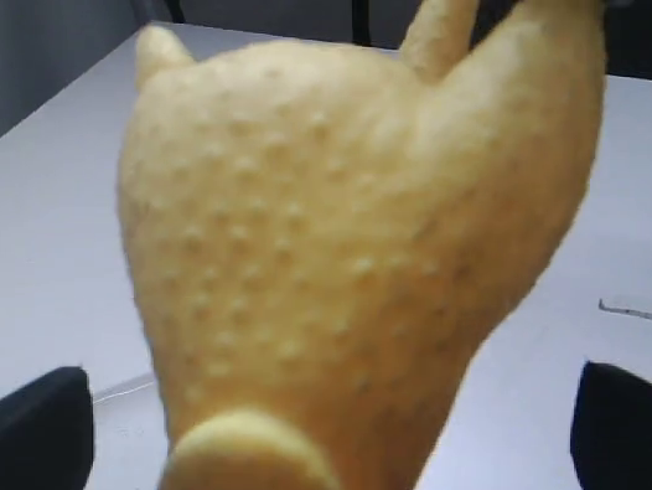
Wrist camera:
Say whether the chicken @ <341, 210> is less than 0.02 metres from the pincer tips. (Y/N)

N.

